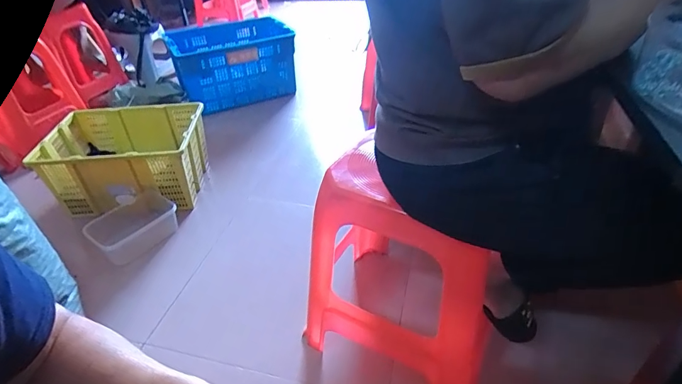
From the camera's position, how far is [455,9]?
0.32 meters

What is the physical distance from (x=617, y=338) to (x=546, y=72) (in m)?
0.89

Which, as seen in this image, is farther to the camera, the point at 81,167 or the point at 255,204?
the point at 255,204

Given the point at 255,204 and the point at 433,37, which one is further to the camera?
the point at 255,204

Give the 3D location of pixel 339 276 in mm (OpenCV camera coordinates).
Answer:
(-4, 233, 1140)

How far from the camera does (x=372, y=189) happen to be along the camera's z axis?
0.71m

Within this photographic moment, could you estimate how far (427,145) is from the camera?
20.75 inches

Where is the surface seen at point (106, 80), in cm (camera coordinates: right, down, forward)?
(-125.3, -59.2, 218.8)

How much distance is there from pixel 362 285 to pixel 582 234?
81.4cm

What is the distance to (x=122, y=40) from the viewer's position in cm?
223.1

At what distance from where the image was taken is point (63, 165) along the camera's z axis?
50.17 inches

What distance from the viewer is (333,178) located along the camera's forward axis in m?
0.76

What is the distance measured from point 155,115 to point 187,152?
12.48 inches

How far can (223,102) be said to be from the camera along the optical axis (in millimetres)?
1948

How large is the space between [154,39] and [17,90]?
2.266 ft

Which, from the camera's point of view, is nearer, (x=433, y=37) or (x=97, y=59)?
(x=433, y=37)

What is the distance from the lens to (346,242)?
1173mm

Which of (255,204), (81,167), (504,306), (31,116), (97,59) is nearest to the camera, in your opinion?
(504,306)

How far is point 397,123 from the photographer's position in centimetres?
55.1

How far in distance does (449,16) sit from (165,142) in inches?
54.53

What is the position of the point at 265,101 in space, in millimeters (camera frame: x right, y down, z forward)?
(-360, -432, 1950)

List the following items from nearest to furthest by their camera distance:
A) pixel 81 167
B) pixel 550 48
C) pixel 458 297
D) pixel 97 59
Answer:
1. pixel 550 48
2. pixel 458 297
3. pixel 81 167
4. pixel 97 59

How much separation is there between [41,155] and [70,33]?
1237mm
